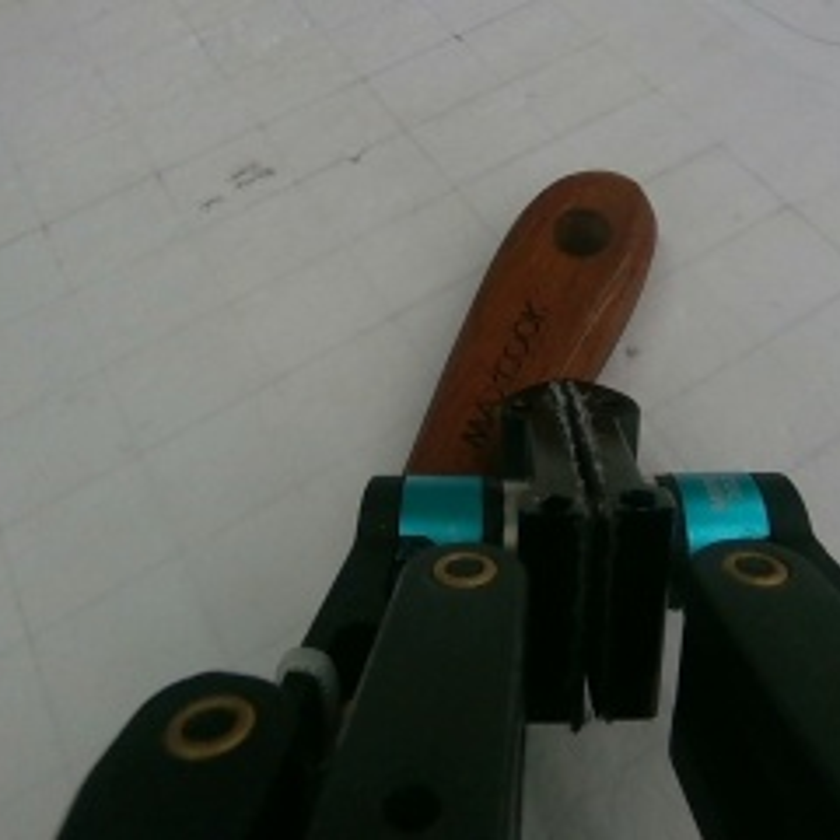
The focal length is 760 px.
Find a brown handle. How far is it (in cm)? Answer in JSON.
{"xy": [568, 271], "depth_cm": 10.3}
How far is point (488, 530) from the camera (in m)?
0.077
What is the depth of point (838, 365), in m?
0.122
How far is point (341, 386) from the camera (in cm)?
12.6
